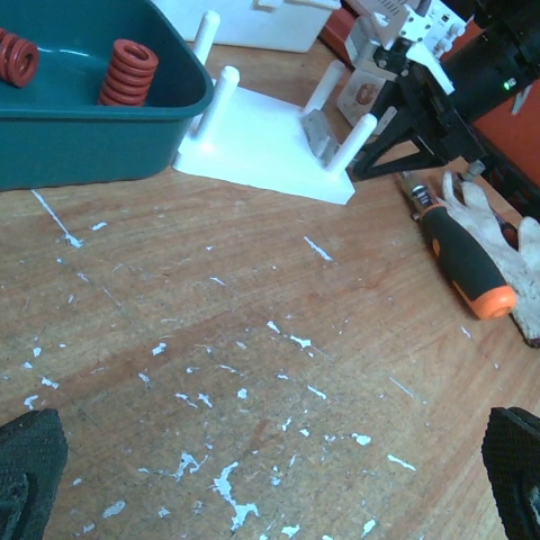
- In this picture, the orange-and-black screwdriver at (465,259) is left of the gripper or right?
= right
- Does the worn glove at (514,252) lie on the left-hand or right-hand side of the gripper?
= right
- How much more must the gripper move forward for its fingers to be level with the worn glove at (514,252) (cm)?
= 35.5
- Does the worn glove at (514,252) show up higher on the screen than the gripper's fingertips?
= yes
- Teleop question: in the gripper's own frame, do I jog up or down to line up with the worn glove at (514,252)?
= down
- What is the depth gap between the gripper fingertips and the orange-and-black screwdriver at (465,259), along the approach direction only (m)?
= 0.272
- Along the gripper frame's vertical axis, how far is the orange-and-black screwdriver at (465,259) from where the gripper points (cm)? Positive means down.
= 7.7
